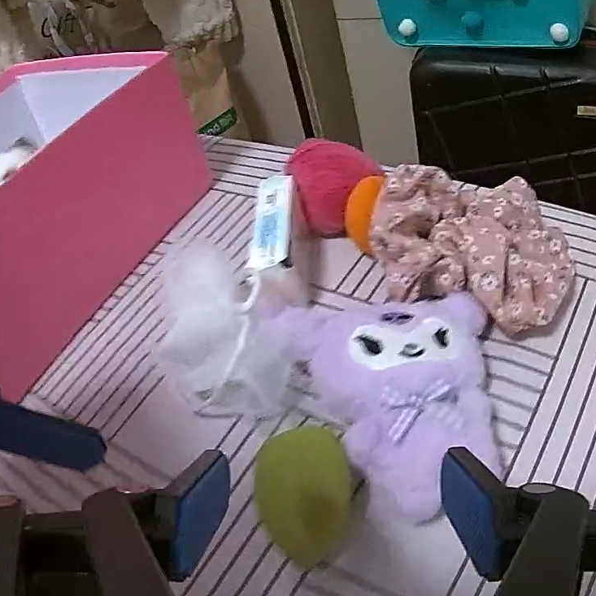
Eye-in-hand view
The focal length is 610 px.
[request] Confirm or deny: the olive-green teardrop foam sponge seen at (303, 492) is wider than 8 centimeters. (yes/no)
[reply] No
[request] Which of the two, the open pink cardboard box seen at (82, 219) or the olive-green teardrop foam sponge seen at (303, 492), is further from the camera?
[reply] The open pink cardboard box
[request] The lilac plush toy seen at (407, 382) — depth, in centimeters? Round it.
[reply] Around 23 centimeters
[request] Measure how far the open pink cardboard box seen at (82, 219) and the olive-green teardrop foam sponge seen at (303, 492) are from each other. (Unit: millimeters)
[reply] Around 211 millimeters
